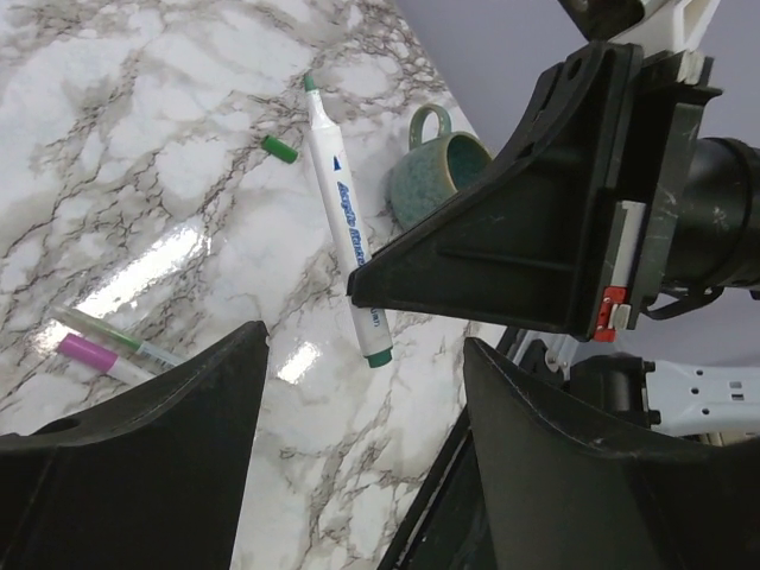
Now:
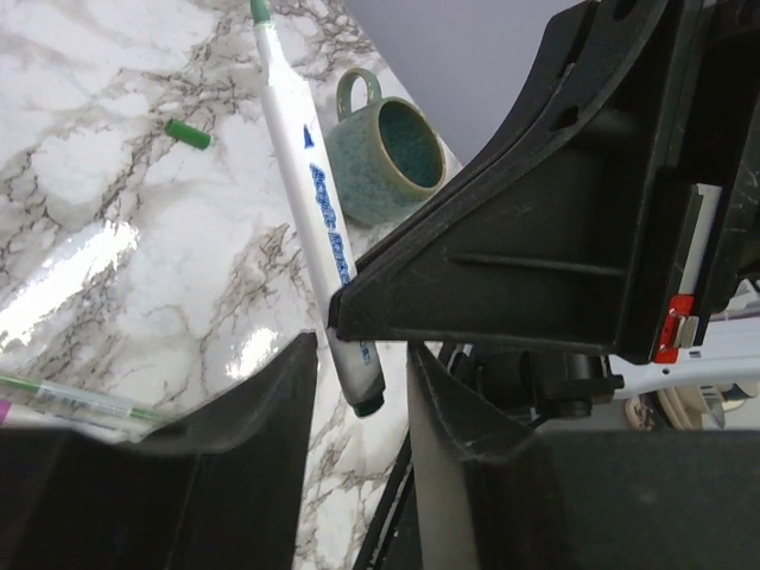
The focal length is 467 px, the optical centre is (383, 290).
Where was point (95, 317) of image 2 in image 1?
[188, 295]
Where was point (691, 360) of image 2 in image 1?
[733, 402]
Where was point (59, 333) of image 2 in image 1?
[159, 304]
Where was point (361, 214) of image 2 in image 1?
hidden
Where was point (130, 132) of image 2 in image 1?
[232, 143]
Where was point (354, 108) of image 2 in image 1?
[425, 139]
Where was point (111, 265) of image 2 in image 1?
[205, 253]
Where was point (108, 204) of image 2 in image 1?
[209, 202]
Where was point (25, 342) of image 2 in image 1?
[133, 307]
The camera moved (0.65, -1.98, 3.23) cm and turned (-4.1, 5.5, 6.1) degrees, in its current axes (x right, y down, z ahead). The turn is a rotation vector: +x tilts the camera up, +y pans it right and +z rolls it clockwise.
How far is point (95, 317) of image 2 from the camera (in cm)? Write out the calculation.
Match in image 1: (188, 295)
Lens distortion: small
Without the rotation = (188, 295) rotated by (4.1, -5.5, -6.1) degrees = (133, 285)
Disparity in x = 133 - 95 = 38 px
Pixels from centre = 133 - 383 = -250 px
Depth = (focal length · move right - pixels from centre · move ahead) / disparity = (467 · 0.65 - (-250) · 3.23) / 38 = (303.55 - (-807.5)) / 38 = 1111.05 / 38 = 29.2 cm
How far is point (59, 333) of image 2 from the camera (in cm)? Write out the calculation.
Match in image 1: (159, 304)
Lens distortion: small
Without the rotation = (159, 304) rotated by (4.1, -5.5, -6.1) degrees = (103, 298)
Disparity in x = 103 - 59 = 44 px
Pixels from centre = 103 - 383 = -280 px
Depth = (focal length · move right - pixels from centre · move ahead) / disparity = (467 · 0.65 - (-280) · 3.23) / 44 = (303.55 - (-904.4)) / 44 = 1207.95 / 44 = 27.5 cm
